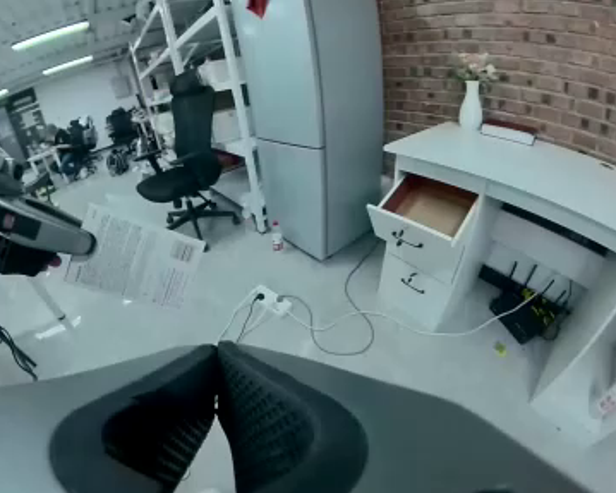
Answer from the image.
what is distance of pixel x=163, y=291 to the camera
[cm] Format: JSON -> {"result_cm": 25.0}
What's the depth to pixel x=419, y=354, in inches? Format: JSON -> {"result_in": 48.9}
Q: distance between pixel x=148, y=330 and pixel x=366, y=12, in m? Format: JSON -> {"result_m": 2.156}
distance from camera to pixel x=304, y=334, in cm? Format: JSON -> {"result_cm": 133.6}
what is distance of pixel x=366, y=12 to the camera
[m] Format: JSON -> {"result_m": 1.140}
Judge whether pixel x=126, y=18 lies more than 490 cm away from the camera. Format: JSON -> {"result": false}
